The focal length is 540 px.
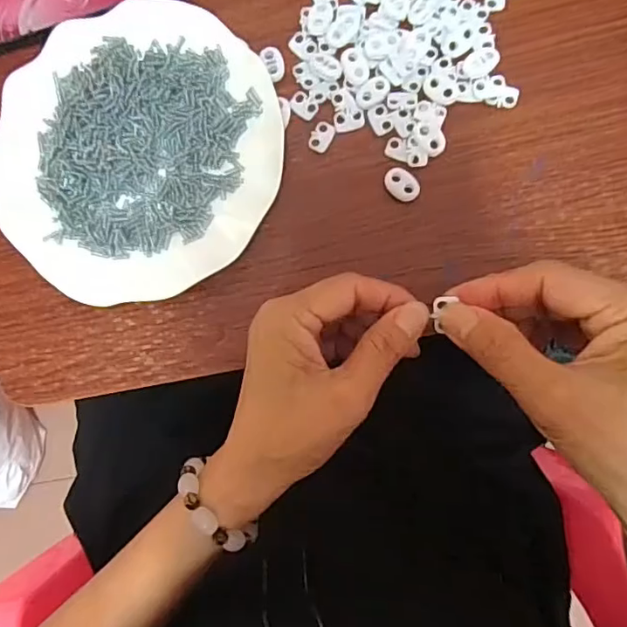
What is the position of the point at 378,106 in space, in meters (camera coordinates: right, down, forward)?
(0.039, -0.128, 0.349)

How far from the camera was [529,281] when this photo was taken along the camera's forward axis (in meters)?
0.250

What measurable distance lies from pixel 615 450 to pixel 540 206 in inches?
6.66

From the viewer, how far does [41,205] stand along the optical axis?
334mm

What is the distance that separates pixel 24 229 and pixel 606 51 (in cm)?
37.3

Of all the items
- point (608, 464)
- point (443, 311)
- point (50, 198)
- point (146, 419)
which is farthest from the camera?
point (146, 419)

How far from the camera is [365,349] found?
0.258m

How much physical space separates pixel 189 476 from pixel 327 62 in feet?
0.867

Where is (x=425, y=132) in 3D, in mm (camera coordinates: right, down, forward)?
(66, -109, 342)

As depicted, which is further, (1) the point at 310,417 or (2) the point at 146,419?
(2) the point at 146,419

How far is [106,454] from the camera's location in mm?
438

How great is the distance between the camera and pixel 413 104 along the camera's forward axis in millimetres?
348

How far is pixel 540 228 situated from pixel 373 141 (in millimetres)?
114

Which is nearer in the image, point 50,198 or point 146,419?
point 50,198

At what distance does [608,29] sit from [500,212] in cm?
12.7

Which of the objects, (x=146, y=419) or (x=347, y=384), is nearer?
(x=347, y=384)

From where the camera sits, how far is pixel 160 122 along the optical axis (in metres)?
0.343

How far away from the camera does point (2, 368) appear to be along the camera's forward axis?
336 millimetres

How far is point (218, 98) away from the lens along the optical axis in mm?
341

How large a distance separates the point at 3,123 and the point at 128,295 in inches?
5.62

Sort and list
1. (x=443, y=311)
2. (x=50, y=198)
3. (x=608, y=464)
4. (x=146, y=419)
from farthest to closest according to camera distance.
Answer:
1. (x=146, y=419)
2. (x=50, y=198)
3. (x=443, y=311)
4. (x=608, y=464)

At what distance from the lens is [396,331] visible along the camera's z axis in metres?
0.264

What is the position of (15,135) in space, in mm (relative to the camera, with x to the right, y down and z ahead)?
(-193, -115, 335)
